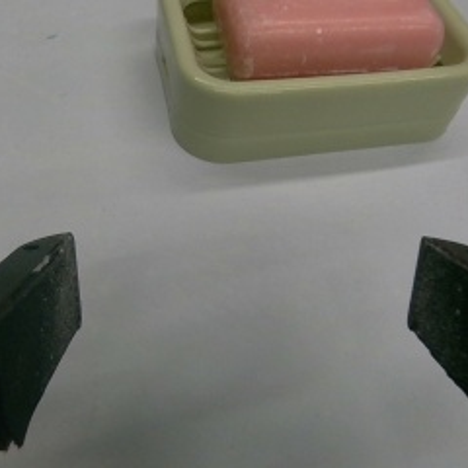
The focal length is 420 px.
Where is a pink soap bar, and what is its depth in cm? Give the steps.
Location: (289, 38)
Edge pixels: (223, 39), (441, 39)
Span in pixels = 441 - 223 = 218 px
Real span: about 7.9 cm
Depth = focal length * real span / span in pixels = 420 * 7.9 / 218 = 15.2 cm
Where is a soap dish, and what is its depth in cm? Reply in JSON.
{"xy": [262, 119], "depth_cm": 15.2}
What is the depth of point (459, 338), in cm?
8.1
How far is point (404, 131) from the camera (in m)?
0.172
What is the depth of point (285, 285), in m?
0.142
